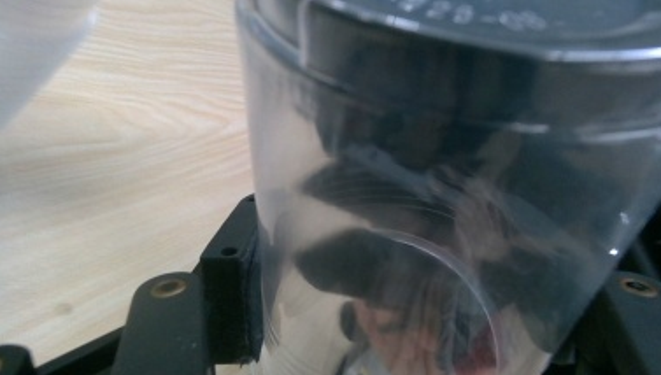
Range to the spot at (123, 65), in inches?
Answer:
11.1 in.
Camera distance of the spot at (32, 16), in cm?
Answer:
11.4 cm.
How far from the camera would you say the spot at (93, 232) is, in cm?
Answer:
20.2 cm.
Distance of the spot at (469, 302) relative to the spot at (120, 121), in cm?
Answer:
25.6 cm.
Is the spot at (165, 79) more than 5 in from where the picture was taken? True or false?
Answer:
True.
